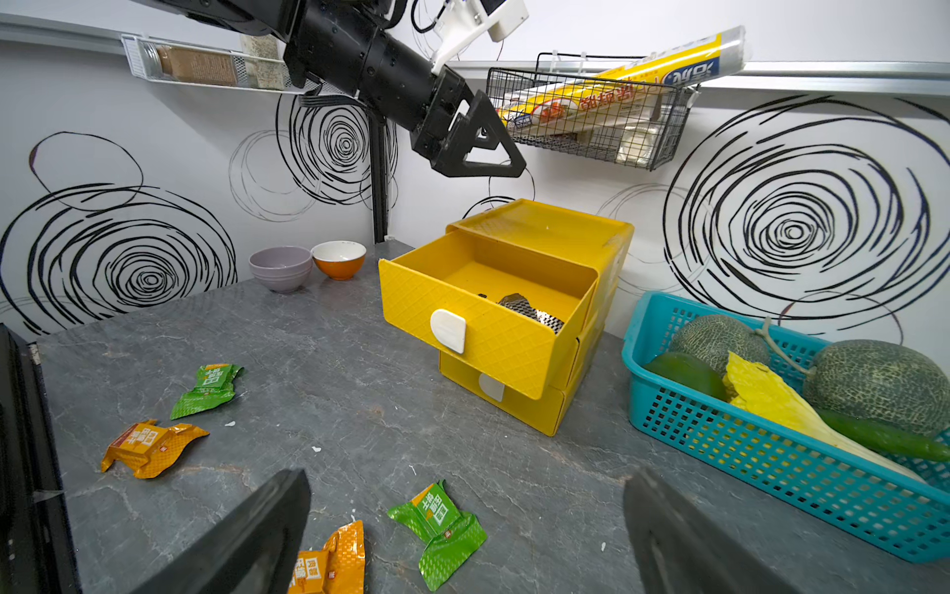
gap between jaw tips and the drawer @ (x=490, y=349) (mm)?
190 mm

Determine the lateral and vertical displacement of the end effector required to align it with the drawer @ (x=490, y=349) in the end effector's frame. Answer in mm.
Right by 19 mm; down by 78 mm

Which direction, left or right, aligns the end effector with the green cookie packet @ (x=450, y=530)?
Left

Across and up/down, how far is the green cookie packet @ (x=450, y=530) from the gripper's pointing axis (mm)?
Left by 16 mm; down by 238 mm

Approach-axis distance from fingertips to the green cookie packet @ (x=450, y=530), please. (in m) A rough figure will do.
0.13 m

